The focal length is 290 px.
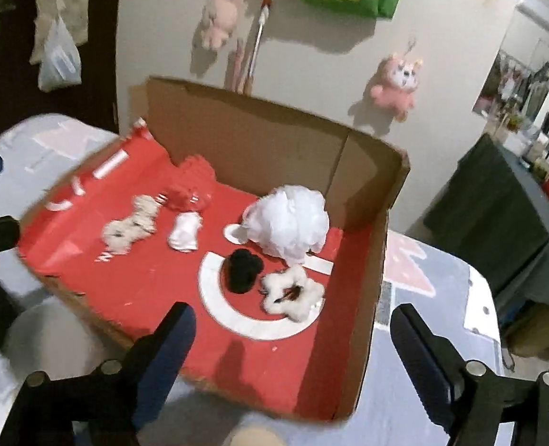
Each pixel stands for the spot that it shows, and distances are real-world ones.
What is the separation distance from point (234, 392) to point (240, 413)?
20mm

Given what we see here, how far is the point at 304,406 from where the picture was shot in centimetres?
21.8

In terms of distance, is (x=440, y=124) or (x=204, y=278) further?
(x=440, y=124)

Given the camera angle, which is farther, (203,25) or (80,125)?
(203,25)

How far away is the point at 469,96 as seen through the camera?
2.939ft

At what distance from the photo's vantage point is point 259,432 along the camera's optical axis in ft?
0.476

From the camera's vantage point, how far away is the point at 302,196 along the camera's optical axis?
12.62 inches

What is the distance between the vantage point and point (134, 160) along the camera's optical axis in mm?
374

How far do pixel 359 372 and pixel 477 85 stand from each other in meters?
1.181

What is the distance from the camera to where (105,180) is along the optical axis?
13.33 inches

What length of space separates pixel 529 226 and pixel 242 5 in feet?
4.143

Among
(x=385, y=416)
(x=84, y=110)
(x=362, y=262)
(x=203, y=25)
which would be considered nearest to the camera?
(x=385, y=416)

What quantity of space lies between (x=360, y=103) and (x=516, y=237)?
78.8cm

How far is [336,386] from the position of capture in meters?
0.227

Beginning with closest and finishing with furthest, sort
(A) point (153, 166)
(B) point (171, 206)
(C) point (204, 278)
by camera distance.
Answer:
(C) point (204, 278), (B) point (171, 206), (A) point (153, 166)

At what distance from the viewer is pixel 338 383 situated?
228 millimetres

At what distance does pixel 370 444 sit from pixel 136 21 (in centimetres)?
173.1

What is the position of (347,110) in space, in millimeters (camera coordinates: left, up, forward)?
(-298, 470, 1137)

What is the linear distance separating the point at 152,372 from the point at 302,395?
0.196m

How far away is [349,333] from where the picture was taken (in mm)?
256

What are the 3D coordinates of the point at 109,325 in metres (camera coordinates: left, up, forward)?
(0.146, -0.088, 0.217)

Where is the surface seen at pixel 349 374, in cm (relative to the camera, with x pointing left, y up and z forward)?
(-5.7, -11.7, 20.0)

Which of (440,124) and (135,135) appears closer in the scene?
(135,135)
